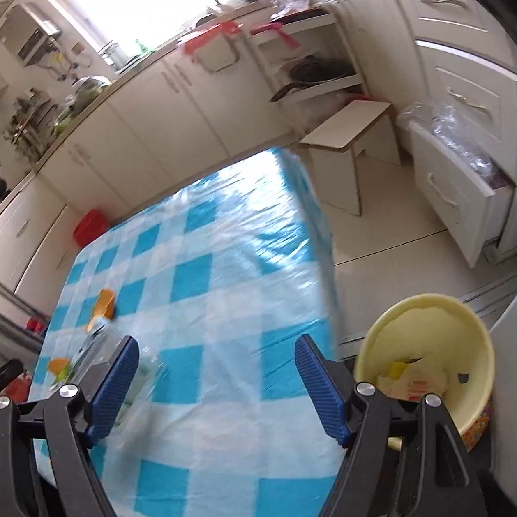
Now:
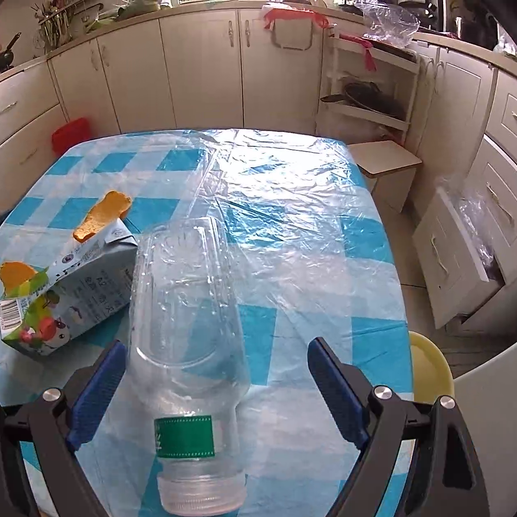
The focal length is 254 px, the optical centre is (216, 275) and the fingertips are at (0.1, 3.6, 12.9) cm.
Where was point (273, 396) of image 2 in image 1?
[203, 410]
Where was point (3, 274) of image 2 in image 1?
[52, 367]
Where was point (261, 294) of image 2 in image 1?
[194, 336]
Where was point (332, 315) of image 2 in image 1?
[244, 336]
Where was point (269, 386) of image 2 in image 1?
[200, 402]
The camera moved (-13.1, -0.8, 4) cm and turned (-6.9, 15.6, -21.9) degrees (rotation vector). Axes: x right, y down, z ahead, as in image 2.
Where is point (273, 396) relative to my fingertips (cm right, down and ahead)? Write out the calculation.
In image 1: (203, 410)
Lens distortion: too large to triangulate
Depth by eye ≈ 13.8 cm
Right of the camera ≈ 3.4 cm
Down from the camera ≈ 7.3 cm
From the fingertips = (right, down, depth) − fingertips = (3.4, 7.3, 13.8) − (0.1, 3.6, 12.9) = (3.3, 3.7, 0.9) cm
If I closed now, would that point be between the fingertips? no
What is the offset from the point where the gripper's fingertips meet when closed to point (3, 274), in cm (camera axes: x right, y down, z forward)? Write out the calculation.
In image 1: (52, 367)
Lens distortion: too large to triangulate
Depth by eye ≈ 18.7 cm
Right of the camera ≈ -21.4 cm
Down from the camera ≈ -0.1 cm
From the fingertips = (right, down, depth) − fingertips = (-21.4, -0.1, 18.7) − (0.1, 3.6, 12.9) = (-21.5, -3.7, 5.8) cm
If I closed now, would that point be between the fingertips? no
